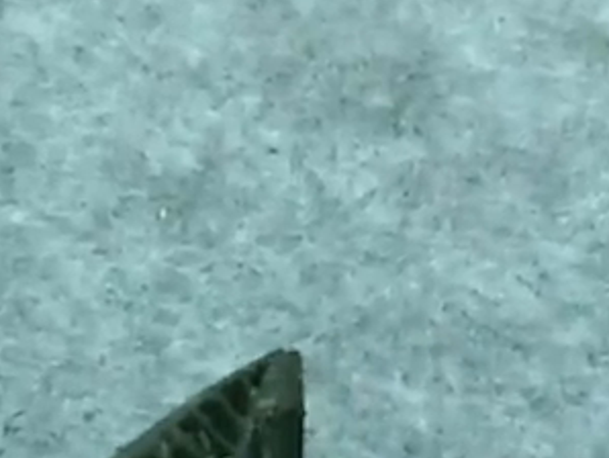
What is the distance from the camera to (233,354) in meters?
0.14

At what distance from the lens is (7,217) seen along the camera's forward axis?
0.14 meters

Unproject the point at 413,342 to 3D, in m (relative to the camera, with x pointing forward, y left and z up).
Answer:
(0.136, -0.016, -0.017)

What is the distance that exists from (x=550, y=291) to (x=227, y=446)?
0.187ft

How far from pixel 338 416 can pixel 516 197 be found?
42 mm

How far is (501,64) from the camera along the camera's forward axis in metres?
0.14

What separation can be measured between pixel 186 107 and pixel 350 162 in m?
0.03

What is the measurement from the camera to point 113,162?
0.14 meters

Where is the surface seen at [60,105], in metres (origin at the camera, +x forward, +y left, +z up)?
(0.143, 0.037, 0.019)

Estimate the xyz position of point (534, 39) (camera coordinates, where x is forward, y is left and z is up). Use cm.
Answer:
(13.9, -3.6, 2.9)

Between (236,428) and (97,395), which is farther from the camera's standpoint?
(97,395)

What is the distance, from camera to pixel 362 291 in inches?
5.41

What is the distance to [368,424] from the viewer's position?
13.6 centimetres

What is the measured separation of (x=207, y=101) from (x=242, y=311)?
0.03 meters

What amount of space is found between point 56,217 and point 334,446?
0.05m

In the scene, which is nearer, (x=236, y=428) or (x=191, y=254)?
(x=236, y=428)

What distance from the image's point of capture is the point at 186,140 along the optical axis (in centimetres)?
14.1

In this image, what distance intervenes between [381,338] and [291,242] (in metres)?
0.02

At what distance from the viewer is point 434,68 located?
14.0 cm

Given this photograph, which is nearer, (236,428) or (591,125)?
(236,428)

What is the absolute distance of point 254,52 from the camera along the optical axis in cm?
14.2
